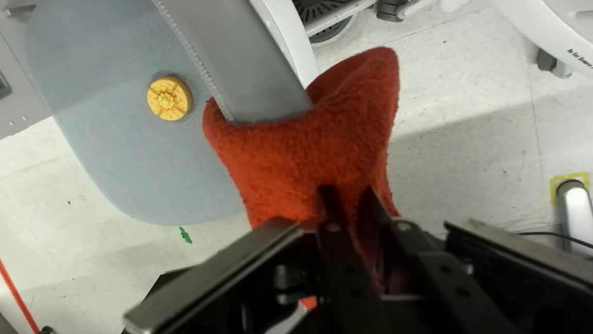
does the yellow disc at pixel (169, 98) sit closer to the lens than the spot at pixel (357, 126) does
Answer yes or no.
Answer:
No.
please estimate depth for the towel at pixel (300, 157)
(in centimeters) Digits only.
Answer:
14.7
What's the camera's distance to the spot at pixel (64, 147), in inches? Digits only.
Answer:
51.8
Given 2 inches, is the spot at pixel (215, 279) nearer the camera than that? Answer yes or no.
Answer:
No.
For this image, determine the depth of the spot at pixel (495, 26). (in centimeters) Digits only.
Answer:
92.9
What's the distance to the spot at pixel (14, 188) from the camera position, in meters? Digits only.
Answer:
1.446
